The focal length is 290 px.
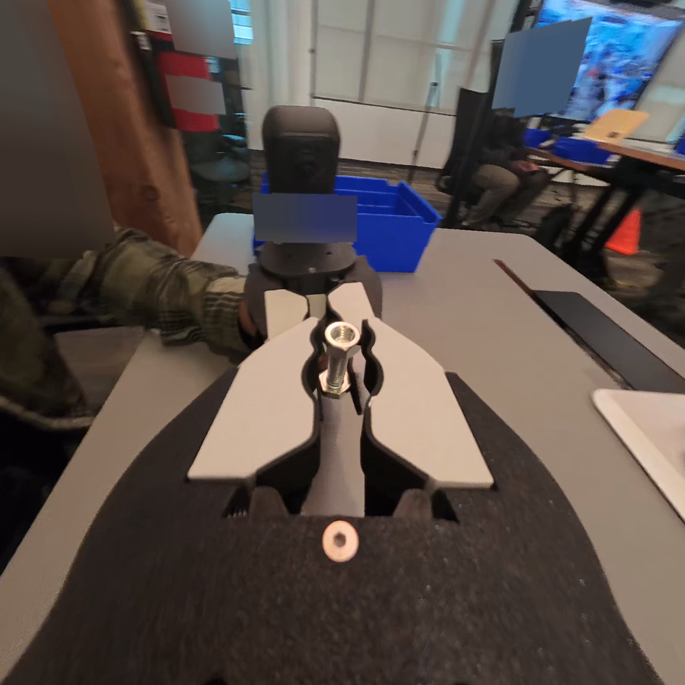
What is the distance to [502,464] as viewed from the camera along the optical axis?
67 mm

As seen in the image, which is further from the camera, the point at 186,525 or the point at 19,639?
the point at 19,639

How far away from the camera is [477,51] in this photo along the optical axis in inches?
155.97

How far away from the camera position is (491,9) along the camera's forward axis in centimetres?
369.9

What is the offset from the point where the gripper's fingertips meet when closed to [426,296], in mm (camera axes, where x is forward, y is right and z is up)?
(329, 139, 67)

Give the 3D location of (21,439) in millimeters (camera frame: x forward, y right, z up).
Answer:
(254, -283, -86)

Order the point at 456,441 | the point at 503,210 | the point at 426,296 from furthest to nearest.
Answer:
the point at 503,210, the point at 426,296, the point at 456,441

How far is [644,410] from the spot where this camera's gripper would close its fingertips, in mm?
407

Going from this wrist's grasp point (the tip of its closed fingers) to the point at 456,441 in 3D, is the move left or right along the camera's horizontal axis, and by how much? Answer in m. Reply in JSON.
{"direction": "right", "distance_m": 0.029}

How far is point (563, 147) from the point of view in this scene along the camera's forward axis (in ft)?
6.33

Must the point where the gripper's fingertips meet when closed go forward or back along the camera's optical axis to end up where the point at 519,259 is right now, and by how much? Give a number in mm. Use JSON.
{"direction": "forward", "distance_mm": 483}

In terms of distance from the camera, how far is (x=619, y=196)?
3.80m

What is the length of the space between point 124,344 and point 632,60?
5.52 m

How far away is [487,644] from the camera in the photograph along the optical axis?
0.128ft

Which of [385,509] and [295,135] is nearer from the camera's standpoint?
[295,135]

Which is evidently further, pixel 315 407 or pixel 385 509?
pixel 385 509

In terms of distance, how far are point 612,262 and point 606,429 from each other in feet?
11.21

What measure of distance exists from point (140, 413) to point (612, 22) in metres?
5.21

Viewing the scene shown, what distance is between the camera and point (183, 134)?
6.796ft

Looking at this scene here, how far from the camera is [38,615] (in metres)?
0.17

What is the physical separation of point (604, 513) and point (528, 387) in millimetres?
134

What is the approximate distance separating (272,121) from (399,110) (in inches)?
210.08

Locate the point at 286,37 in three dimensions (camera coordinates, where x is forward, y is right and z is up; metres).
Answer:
(3.466, -0.673, 3.677)

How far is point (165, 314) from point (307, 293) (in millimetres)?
195

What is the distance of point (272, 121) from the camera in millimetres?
155

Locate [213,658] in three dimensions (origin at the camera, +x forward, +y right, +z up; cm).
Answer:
(3.8, -1.7, -4.1)

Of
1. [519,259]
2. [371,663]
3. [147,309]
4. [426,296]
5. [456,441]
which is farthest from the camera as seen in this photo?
[519,259]
